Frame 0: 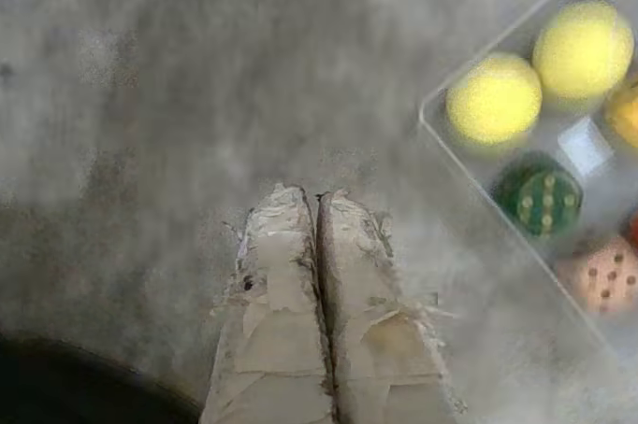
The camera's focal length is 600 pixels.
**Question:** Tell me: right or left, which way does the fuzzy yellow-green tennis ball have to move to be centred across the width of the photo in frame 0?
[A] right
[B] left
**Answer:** B

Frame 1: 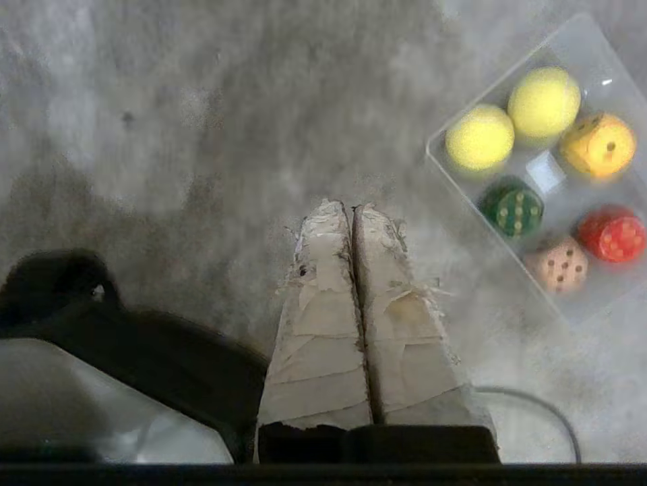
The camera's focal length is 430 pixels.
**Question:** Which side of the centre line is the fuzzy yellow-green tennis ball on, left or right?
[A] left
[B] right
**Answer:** B

